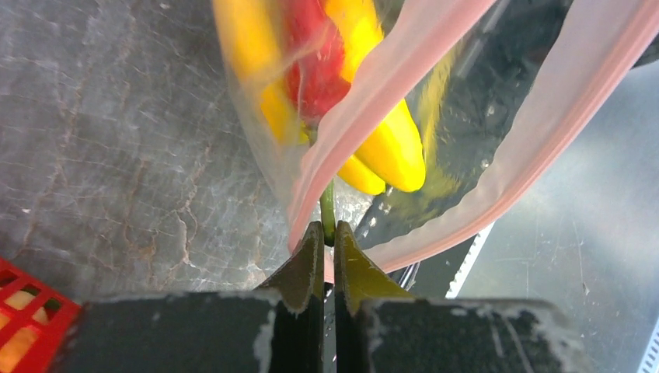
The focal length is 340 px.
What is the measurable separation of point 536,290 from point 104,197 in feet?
1.433

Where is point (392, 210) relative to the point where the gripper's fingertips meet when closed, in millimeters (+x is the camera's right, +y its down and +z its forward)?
(55, 3, 166)

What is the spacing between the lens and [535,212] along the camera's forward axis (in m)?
0.382

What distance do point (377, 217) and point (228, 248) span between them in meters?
0.133

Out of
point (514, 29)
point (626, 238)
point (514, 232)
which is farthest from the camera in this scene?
point (626, 238)

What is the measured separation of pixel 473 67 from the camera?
0.341 m

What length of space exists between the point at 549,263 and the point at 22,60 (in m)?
0.517

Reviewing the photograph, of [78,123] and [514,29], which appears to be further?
[514,29]

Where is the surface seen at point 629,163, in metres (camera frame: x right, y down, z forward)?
(0.391, -0.032, 0.442)

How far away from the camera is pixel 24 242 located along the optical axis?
219 millimetres

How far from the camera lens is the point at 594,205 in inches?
16.48

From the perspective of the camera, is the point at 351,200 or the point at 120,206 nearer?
the point at 120,206

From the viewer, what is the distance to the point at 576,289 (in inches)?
16.11

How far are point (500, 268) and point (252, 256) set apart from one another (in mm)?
265

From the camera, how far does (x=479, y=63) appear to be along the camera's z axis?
1.126 ft

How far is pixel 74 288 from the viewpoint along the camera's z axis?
0.229 metres

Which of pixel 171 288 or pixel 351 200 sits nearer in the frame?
pixel 171 288

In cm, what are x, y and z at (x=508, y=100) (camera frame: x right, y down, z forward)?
(18.1, -9.0, 34.8)

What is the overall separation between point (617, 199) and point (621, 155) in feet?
0.192

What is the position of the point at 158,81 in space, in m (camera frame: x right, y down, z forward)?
(-0.129, -0.077, 0.245)

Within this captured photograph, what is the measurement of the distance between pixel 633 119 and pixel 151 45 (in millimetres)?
569

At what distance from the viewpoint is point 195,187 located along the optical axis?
256 mm

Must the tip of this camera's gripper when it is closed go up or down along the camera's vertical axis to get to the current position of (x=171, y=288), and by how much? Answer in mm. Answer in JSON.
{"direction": "down", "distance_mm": 57}

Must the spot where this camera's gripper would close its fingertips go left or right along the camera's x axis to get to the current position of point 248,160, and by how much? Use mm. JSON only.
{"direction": "left", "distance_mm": 67}

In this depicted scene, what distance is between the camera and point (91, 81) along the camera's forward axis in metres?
0.230

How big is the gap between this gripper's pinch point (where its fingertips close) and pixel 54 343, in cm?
15.2

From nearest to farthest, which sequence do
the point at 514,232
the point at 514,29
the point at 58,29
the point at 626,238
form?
1. the point at 58,29
2. the point at 514,29
3. the point at 514,232
4. the point at 626,238
